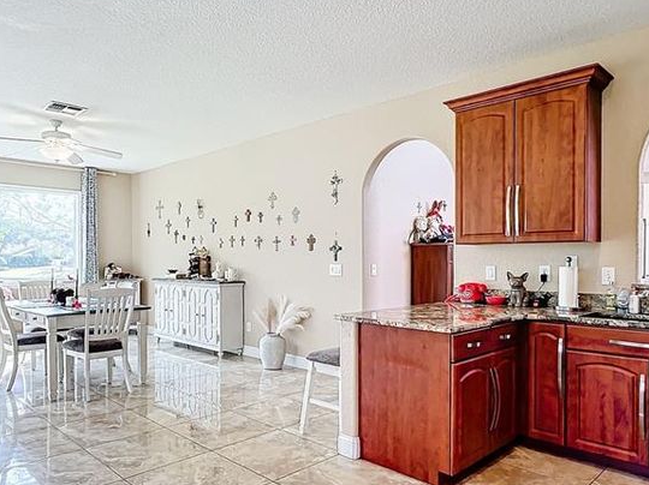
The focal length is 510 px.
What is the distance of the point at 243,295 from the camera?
6.16 metres

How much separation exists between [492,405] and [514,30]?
7.48 feet

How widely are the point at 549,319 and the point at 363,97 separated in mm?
2471

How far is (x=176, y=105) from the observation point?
15.1 feet

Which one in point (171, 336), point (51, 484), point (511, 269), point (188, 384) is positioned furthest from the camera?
point (171, 336)

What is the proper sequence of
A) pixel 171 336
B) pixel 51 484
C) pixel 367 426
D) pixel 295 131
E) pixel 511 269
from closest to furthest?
pixel 51 484, pixel 367 426, pixel 511 269, pixel 295 131, pixel 171 336

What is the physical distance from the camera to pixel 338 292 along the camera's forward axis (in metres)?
5.17

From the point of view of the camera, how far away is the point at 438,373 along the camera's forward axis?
108 inches

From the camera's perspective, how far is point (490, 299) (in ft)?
12.3

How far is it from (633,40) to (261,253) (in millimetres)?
3918

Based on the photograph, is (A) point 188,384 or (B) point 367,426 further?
(A) point 188,384

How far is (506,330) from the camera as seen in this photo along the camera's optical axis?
10.4 feet

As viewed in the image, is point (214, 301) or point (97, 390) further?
point (214, 301)

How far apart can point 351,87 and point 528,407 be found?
2.74 meters

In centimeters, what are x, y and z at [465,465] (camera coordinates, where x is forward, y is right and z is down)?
(280, 75, 121)

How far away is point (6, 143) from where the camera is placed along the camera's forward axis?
5.85 m

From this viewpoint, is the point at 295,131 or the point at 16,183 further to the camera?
the point at 16,183

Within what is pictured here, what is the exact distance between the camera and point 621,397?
2.95 meters

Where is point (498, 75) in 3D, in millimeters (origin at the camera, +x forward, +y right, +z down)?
(3993, 1257, -1227)

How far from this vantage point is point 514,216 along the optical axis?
11.7ft

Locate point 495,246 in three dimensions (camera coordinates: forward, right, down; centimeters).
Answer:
(399, 126, 4)

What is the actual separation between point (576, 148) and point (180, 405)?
337 centimetres

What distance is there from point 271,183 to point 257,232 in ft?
1.98
